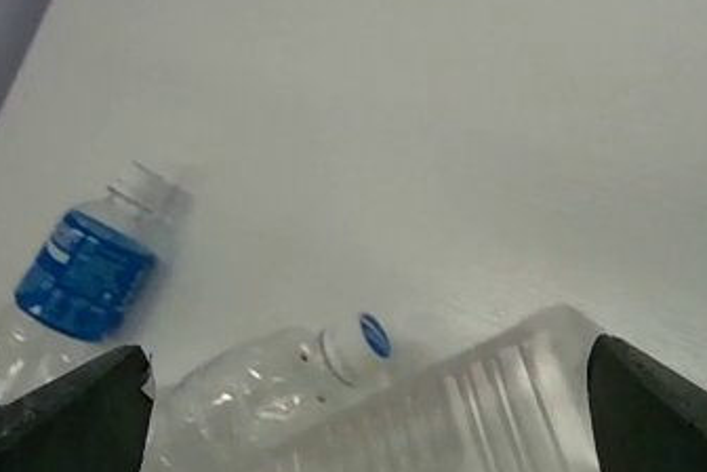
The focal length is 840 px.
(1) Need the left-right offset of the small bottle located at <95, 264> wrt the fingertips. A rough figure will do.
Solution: 0.18 m to the left.
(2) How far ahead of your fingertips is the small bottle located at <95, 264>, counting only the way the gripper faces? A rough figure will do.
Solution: 0.24 m.
